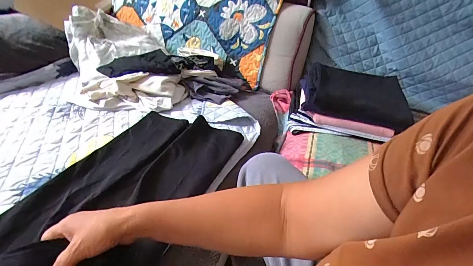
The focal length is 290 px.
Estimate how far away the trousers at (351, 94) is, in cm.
84.5
